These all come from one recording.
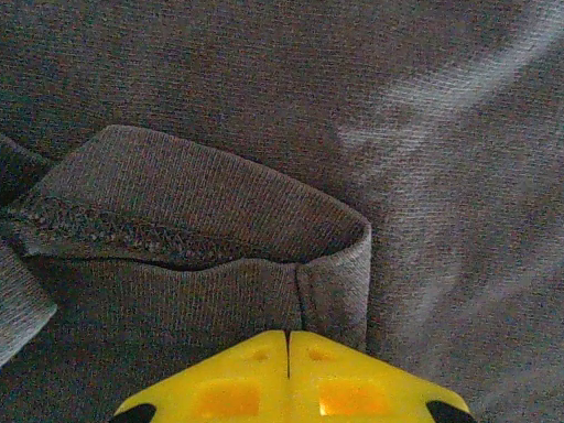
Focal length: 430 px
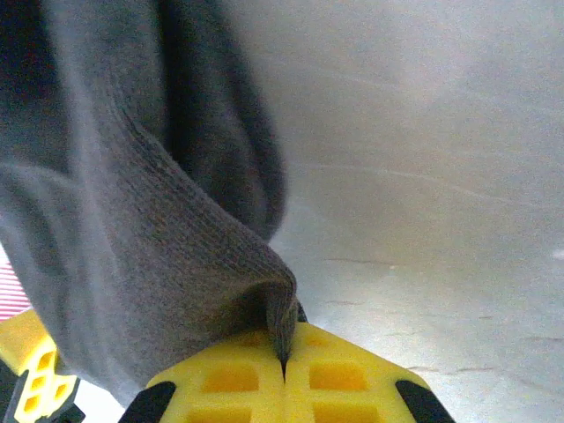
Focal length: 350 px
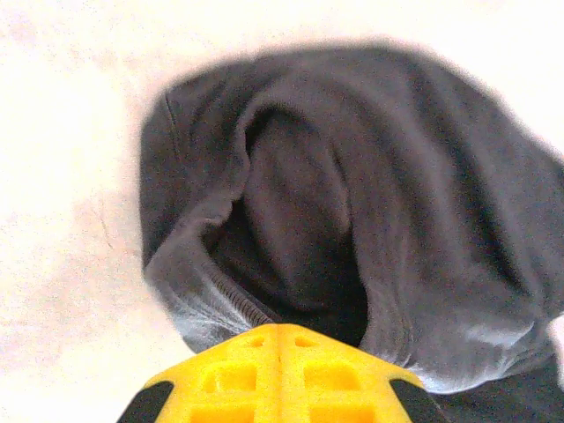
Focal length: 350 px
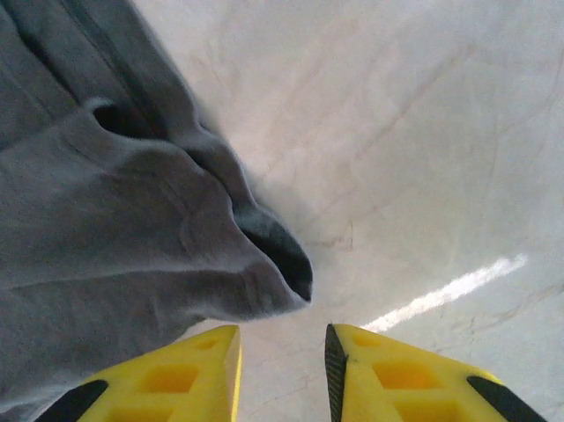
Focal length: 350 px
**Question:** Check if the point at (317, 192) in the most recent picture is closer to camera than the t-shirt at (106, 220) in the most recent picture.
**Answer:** yes

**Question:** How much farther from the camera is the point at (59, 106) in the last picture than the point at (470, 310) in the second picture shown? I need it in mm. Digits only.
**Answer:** 55

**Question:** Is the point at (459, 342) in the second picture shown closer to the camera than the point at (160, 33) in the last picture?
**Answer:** yes

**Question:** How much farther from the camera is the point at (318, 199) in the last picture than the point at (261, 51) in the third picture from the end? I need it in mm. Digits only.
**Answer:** 34

